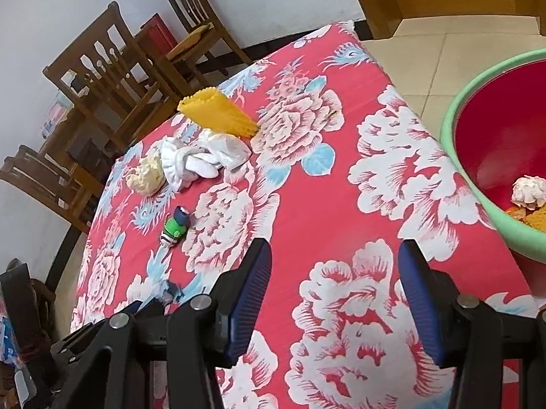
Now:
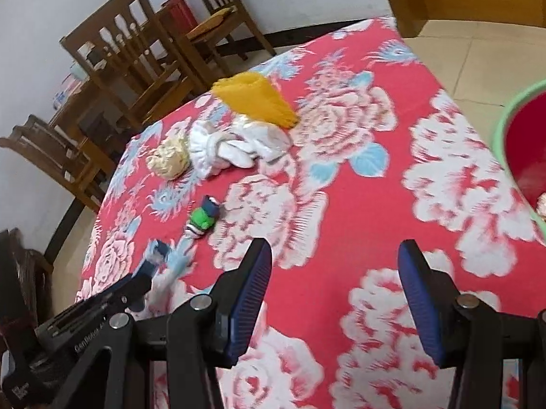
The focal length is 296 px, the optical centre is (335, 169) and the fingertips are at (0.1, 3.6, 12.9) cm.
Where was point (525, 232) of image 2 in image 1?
[467, 215]
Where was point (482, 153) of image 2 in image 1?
[425, 141]
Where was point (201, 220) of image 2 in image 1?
[173, 229]
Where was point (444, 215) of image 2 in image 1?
[385, 206]
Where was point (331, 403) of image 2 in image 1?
[286, 391]
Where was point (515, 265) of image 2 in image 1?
[456, 248]
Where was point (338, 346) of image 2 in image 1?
[291, 336]
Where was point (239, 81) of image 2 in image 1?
[199, 98]
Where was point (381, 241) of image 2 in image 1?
[329, 235]
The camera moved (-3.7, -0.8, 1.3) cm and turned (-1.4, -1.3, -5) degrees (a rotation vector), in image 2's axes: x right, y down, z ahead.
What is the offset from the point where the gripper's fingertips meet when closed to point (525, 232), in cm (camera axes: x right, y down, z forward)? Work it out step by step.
In image 1: (467, 215)
Lens distortion: too large to triangulate
Depth by eye ≈ 16.1 cm
Right of the camera ≈ 12.4 cm
Down from the camera ≈ 4.1 cm
From the fingertips = (right, down, depth) − fingertips = (12.4, 4.1, 16.1) − (0.1, 3.6, 12.9) = (12.3, 0.5, 3.2) cm
Would closing now pinch that exact spot? no
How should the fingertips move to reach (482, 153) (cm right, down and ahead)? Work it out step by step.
In image 1: (425, 141)
Lens distortion: too large to triangulate
Depth by eye ≈ 21.1 cm
Right of the camera ≈ 11.4 cm
Down from the camera ≈ -1.3 cm
From the fingertips = (right, down, depth) − fingertips = (11.4, -1.3, 21.1) − (0.1, 3.6, 12.9) = (11.3, -4.9, 8.2) cm
Would closing now pinch that exact spot? no
